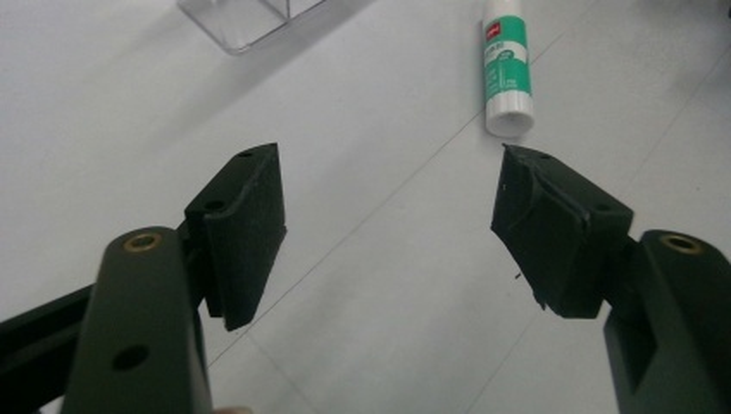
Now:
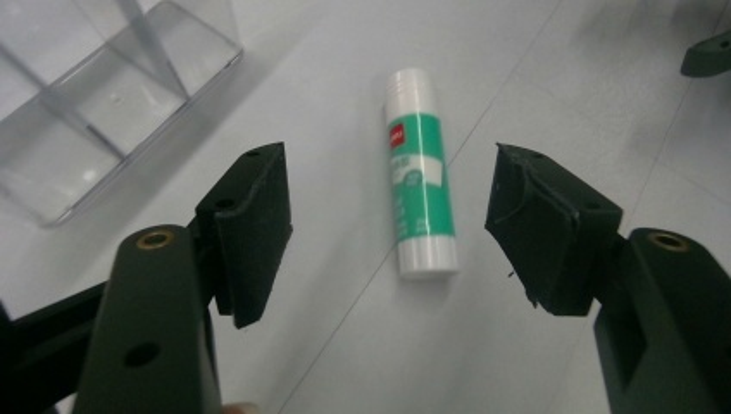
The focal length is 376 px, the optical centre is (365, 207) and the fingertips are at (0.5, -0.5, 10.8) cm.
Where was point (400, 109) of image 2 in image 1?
[496, 13]
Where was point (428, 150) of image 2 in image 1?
[518, 40]
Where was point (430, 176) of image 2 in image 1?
[518, 54]
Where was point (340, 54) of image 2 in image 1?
out of view
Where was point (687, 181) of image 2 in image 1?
[716, 115]
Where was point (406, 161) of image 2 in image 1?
[500, 45]
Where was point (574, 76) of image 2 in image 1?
[631, 28]
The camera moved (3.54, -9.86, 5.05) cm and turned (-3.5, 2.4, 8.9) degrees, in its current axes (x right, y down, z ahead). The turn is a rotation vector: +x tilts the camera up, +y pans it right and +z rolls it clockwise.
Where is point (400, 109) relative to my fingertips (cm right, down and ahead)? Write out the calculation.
Same point in image 1: (496, 13)
Lens distortion: small
Corrected for the turn = (496, 13) rotated by (3.5, -2.4, -8.9) degrees = (449, -32)
Parallax in y = -32 - 109 = -141 px
Pixels from centre = -32 - 207 = -239 px
Depth = (focal length * move down - pixels from centre * move ahead) / parallax = (376 * (-9.86) - (-239) * 5.05) / (-141) = (-3707.36 - (-1206.95)) / (-141) = -2500.41 / (-141) = 17.7 cm
Right of the camera = (x - centre x) * depth / focal length = (400 - 365) * 17.7 / 376 = 1.6 cm
Down from the camera = (y - centre y) * depth / focal length = (109 - 207) * 17.7 / 376 = -4.6 cm
From the fingertips = (right, down, depth) - fingertips = (1.6, -4.6, 17.7) - (0.5, -0.5, 10.8) = (1.1, -4.1, 6.9) cm
Between the fingers? no
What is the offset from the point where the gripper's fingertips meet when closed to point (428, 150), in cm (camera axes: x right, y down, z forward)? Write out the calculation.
Same point in image 1: (518, 40)
Lens distortion: small
Corrected for the turn = (518, 40) rotated by (3.5, -2.4, -8.9) degrees = (475, -7)
Parallax in y = -7 - 150 = -157 px
Pixels from centre = -7 - 207 = -214 px
Depth = (focal length * move down - pixels from centre * move ahead) / parallax = (376 * (-9.86) - (-214) * 5.05) / (-157) = (-3707.36 - (-1080.7)) / (-157) = -2626.66 / (-157) = 16.7 cm
Right of the camera = (x - centre x) * depth / focal length = (428 - 365) * 16.7 / 376 = 2.8 cm
Down from the camera = (y - centre y) * depth / focal length = (150 - 207) * 16.7 / 376 = -2.5 cm
From the fingertips = (right, down, depth) - fingertips = (2.8, -2.5, 16.7) - (0.5, -0.5, 10.8) = (2.3, -2.0, 5.9) cm
Between the fingers? no
